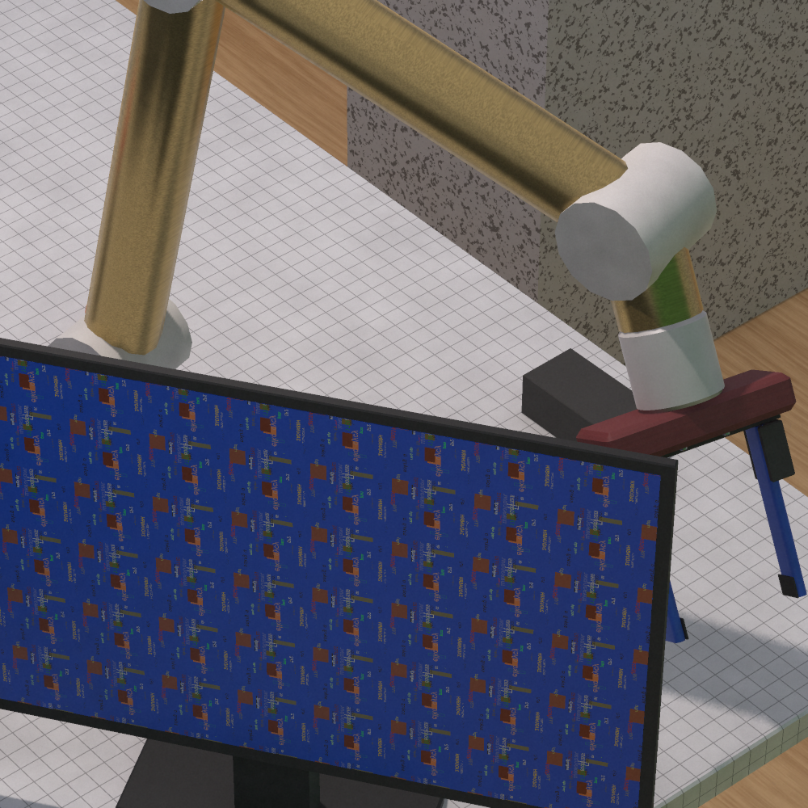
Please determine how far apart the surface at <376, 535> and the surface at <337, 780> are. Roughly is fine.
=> Around 1 foot, point to point.
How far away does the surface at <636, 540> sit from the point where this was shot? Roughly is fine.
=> 7 feet from the camera.
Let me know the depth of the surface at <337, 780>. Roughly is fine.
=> Estimated at 8 feet.
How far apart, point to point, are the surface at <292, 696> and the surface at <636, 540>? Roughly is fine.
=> Just about 1 foot.
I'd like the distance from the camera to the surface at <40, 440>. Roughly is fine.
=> Approximately 8 feet.
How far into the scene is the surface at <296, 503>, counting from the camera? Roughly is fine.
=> It's about 8 feet away.
